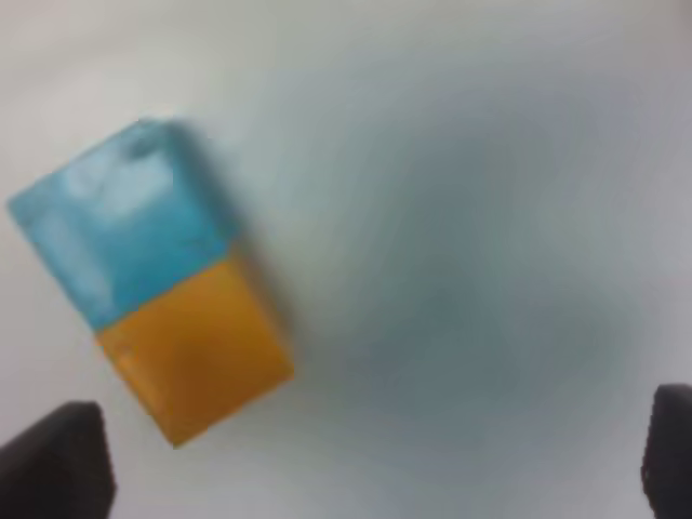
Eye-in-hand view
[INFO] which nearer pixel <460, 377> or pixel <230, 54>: pixel <230, 54>
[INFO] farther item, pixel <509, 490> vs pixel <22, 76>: pixel <509, 490>
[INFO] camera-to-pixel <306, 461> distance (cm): 23.2
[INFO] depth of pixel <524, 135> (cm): 21.7
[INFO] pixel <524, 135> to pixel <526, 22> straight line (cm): 3.5
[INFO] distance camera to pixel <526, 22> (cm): 20.7
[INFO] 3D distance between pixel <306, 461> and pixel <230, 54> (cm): 13.8
